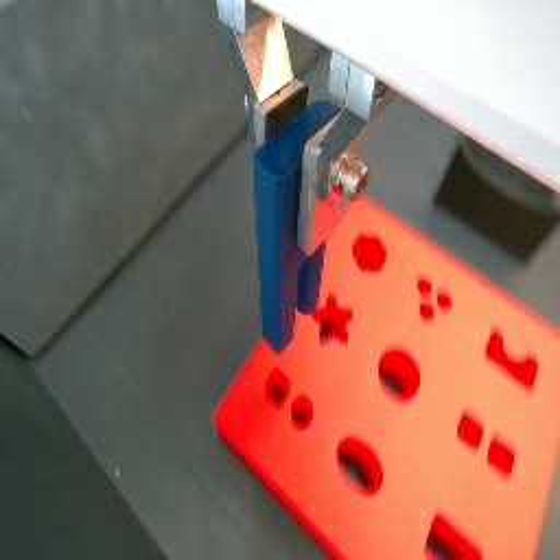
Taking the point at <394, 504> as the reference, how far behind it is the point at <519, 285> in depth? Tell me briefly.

Estimated 132 mm.

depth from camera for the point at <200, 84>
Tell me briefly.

It's roughly 432 mm from the lens.

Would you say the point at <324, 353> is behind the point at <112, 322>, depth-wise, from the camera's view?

No

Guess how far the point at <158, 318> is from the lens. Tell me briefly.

That's 365 mm.

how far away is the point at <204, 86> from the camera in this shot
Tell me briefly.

About 435 mm from the camera.

